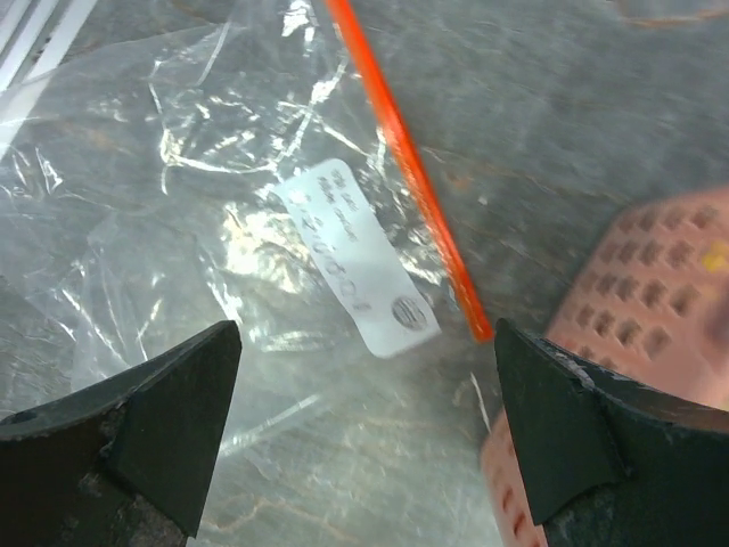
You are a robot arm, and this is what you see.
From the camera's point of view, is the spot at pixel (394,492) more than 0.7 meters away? Nope
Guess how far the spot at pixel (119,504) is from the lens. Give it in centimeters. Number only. 7.8
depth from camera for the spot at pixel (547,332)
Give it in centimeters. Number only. 30.7
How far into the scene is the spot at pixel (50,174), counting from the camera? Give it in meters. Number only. 0.292
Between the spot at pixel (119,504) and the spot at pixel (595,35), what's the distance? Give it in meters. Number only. 0.351
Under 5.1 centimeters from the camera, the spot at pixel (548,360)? Nope
